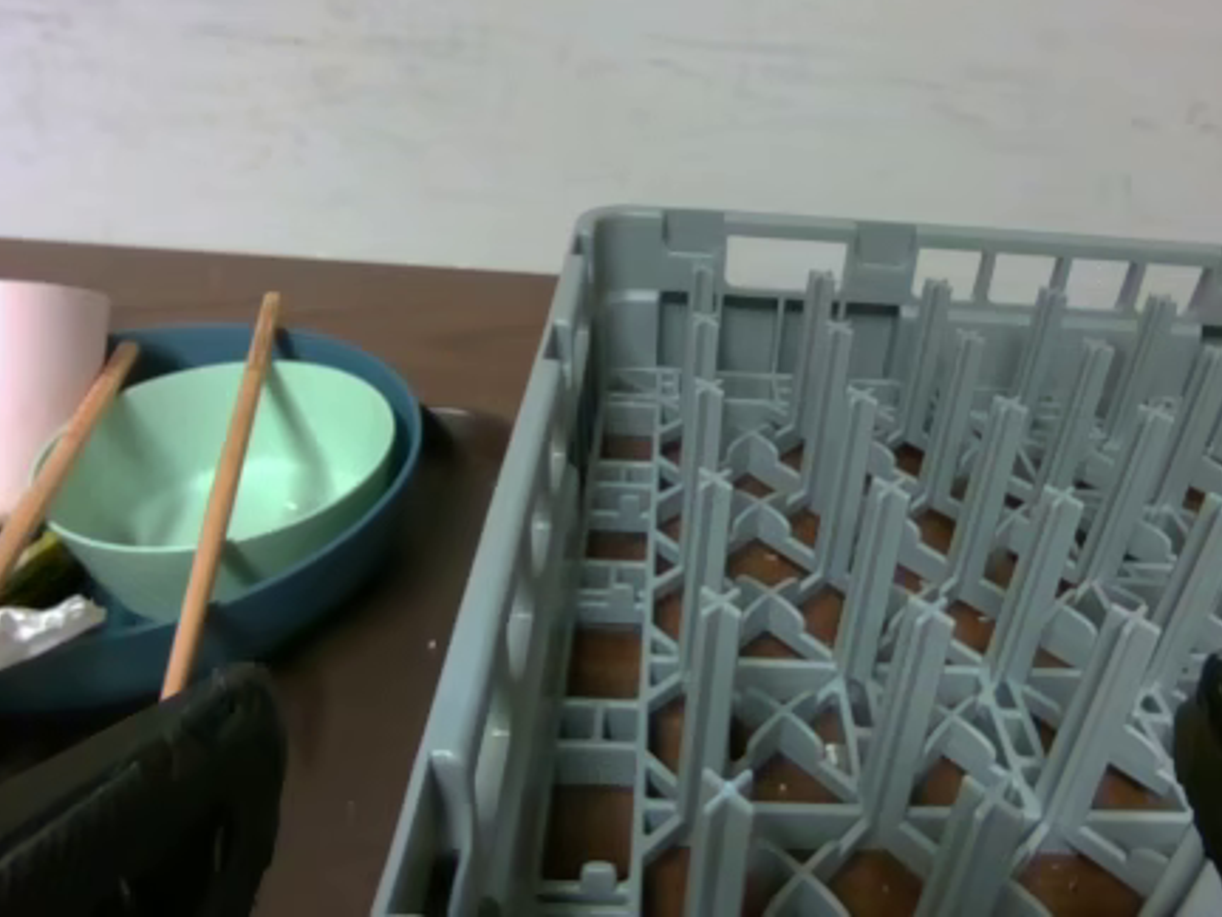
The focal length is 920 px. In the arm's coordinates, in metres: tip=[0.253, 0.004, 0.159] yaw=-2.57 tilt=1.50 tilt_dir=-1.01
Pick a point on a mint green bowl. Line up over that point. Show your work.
Mint green bowl: at (123, 519)
Where the gripper would land: below the picture
Gap right in the picture ≈ -0.217 m
Gap up in the picture ≈ 0.213 m
Picture right, in the arm's axes = (cos(yaw), sin(yaw)) = (cos(-2.57), sin(-2.57)) = (-0.841, -0.541)
Picture up, in the arm's axes = (-sin(yaw), cos(yaw)) = (0.541, -0.841)
Move = gap right · picture right + gap up · picture up = -0.217 · (-0.841, -0.541) + 0.213 · (0.541, -0.841) = (0.298, -0.062) m
New position = tip + move = (0.253, 0.004) + (0.298, -0.062) = (0.551, -0.058) m
Length of the move = √(0.298² + (-0.062)²) = 0.304 m
Already lined up (within 0.02 m)? 0.304 ≥ 0.02, so no
